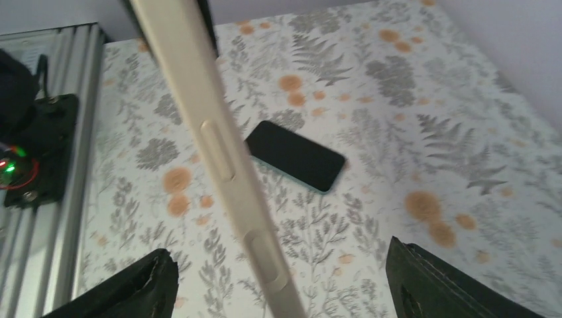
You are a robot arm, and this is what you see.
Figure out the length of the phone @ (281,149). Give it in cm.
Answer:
Around 14.6cm, longest side.
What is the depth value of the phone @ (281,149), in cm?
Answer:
Close to 42.0cm.
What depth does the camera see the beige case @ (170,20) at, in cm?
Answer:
Depth: 7.9cm.
